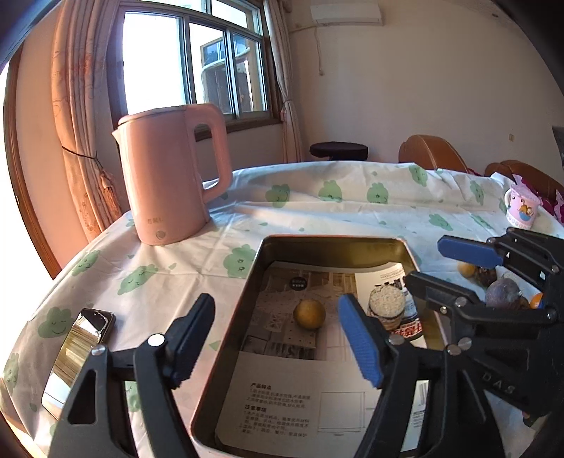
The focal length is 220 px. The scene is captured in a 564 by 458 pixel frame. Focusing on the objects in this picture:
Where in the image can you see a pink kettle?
(166, 176)

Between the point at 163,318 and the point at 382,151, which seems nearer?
the point at 163,318

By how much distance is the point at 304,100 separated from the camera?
84.45 inches

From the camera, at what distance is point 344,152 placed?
182.7 cm

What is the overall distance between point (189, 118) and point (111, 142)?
777mm

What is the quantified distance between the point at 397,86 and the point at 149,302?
105.68 inches

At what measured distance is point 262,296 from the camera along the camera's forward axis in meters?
0.212

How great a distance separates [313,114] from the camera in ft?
7.221

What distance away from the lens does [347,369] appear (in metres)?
0.137

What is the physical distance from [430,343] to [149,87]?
146.4 cm

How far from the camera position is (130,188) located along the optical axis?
0.275 m

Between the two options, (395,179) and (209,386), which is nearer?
(209,386)

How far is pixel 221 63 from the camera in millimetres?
1294

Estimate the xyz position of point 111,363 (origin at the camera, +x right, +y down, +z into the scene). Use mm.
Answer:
(-63, 47, 54)

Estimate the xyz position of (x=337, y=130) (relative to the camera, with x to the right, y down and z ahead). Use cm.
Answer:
(71.7, -128.7, 219.9)

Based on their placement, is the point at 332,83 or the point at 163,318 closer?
the point at 163,318

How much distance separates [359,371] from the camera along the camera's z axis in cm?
13.3

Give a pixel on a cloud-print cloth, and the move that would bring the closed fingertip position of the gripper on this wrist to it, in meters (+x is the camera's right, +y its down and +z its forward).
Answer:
[317,218], offset (0.064, -0.069, 0.193)

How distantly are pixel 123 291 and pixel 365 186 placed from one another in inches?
17.05
